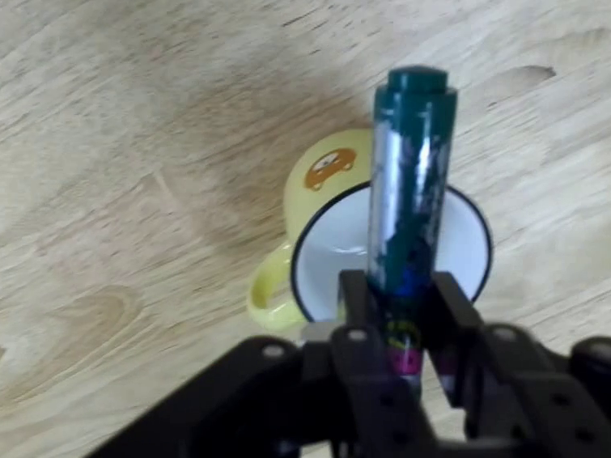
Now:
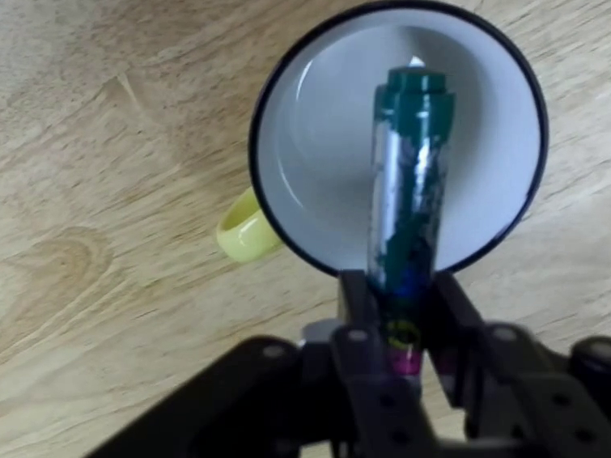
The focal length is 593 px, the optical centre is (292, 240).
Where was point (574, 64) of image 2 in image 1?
[501, 164]
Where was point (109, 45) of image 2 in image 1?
[147, 150]
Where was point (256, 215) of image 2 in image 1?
[283, 301]
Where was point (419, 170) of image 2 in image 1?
moved
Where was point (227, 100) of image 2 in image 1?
[242, 190]
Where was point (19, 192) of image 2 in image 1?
[64, 261]
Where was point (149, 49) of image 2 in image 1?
[180, 154]
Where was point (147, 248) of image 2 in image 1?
[170, 299]
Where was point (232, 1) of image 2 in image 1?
[249, 119]
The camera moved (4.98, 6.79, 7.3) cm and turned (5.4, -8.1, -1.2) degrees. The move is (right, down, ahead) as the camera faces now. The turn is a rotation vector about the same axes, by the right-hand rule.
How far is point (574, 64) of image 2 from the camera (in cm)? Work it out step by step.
In image 1: (501, 164)
Lens distortion: small
Corrected for the turn = (501, 164) rotated by (-5.4, 8.1, 1.2) degrees = (600, 223)
Disparity in y = 223 − 64 = 159 px
Pixels from centre = 223 − 240 = -17 px
Depth = (focal length × move down − pixels from centre × move ahead) / disparity = (593 × 6.79 − (-17) × 7.3) / 159 = (4026.47 − (-124.1)) / 159 = 4150.57 / 159 = 26.1 cm
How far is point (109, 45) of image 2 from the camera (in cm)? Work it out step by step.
In image 1: (147, 150)
Lens distortion: small
Corrected for the turn = (147, 150) rotated by (-5.4, 8.1, 1.2) degrees = (236, 206)
Disparity in y = 206 − 45 = 161 px
Pixels from centre = 206 − 240 = -34 px
Depth = (focal length × move down − pixels from centre × move ahead) / disparity = (593 × 6.79 − (-34) × 7.3) / 161 = (4026.47 − (-248.2)) / 161 = 4274.67 / 161 = 26.6 cm
